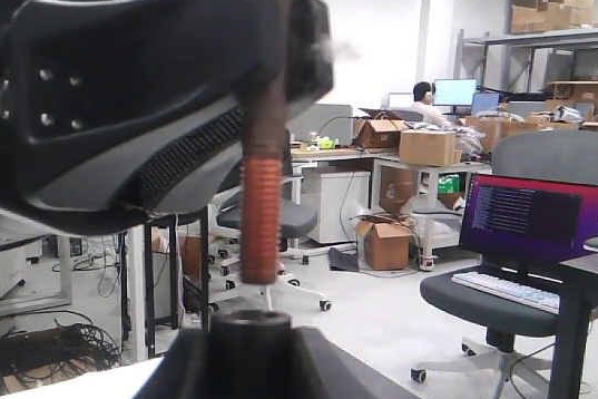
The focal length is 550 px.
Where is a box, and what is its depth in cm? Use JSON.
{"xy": [432, 148], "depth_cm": 335.8}
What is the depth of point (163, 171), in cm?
15.1
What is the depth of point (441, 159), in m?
3.320
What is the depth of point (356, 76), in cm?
460.5
